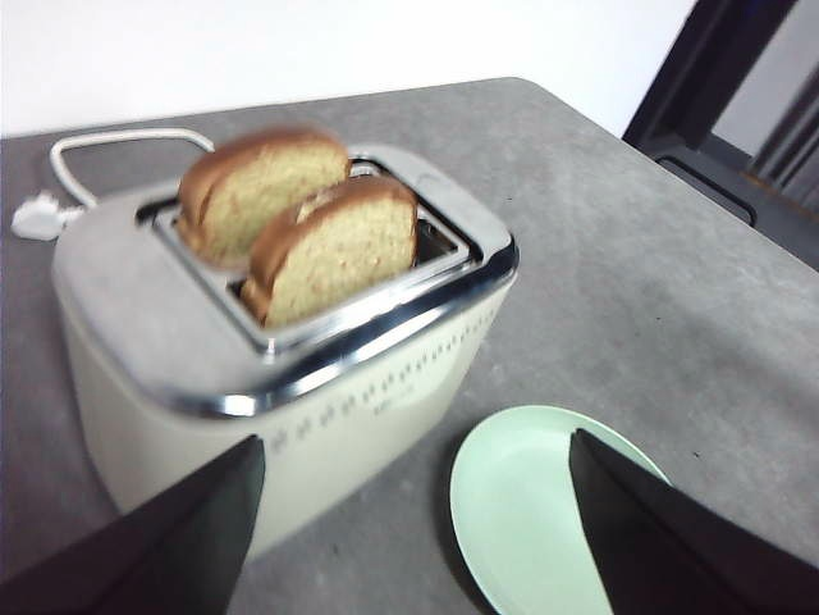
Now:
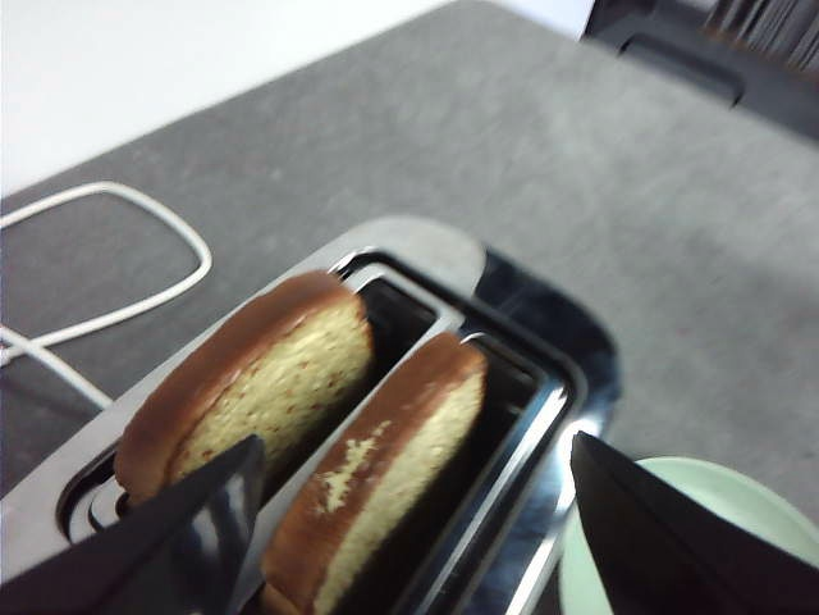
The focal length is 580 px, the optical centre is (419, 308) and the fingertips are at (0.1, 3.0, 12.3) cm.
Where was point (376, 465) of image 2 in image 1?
[330, 207]
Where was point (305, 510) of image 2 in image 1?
[283, 219]
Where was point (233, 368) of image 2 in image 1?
[262, 145]
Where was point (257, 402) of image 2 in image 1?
[271, 186]
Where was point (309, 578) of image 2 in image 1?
[275, 256]
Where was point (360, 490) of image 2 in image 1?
[316, 216]
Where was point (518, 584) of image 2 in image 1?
[402, 326]
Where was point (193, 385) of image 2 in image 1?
[236, 148]
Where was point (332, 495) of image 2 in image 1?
[300, 216]
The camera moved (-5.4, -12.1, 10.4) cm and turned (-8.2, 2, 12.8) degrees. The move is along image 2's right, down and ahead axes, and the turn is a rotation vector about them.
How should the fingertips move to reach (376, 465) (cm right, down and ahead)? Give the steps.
In image 1: (330, 207)
Lens distortion: small
Corrected for the turn = (330, 207) rotated by (8.2, -2, -12.8) degrees = (275, 144)
Parallax in y = 144 - 465 = -321 px
Pixels from centre = 144 - 308 = -164 px
Depth = (focal length * move down - pixels from centre * move ahead) / parallax = (580 * (-12.1) - (-164) * 10.4) / (-321) = (-7018 - (-1705.6)) / (-321) = -5312.4 / (-321) = 16.5 cm
Right of the camera = (x - centre x) * depth / focal length = (376 - 419) * 16.5 / 580 = -1.2 cm
Down from the camera = (y - centre y) * depth / focal length = (465 - 308) * 16.5 / 580 = 4.5 cm
From the fingertips = (right, down, depth) - fingertips = (-1.2, 4.5, 16.5) - (0.1, 3.0, 12.3) = (-1.3, 1.5, 4.2) cm
Between the fingers? no
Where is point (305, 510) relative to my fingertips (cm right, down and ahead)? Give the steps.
In image 1: (283, 219)
Lens distortion: small
Corrected for the turn = (283, 219) rotated by (8.2, -2, -12.8) degrees = (231, 167)
Parallax in y = 167 - 510 = -343 px
Pixels from centre = 167 - 308 = -141 px
Depth = (focal length * move down - pixels from centre * move ahead) / parallax = (580 * (-12.1) - (-141) * 10.4) / (-343) = (-7018 - (-1466.4)) / (-343) = -5551.6 / (-343) = 16.2 cm
Right of the camera = (x - centre x) * depth / focal length = (305 - 419) * 16.2 / 580 = -3.2 cm
Down from the camera = (y - centre y) * depth / focal length = (510 - 308) * 16.2 / 580 = 5.6 cm
From the fingertips = (right, down, depth) - fingertips = (-3.2, 5.6, 16.2) - (0.1, 3.0, 12.3) = (-3.3, 2.6, 3.9) cm
Between the fingers? no
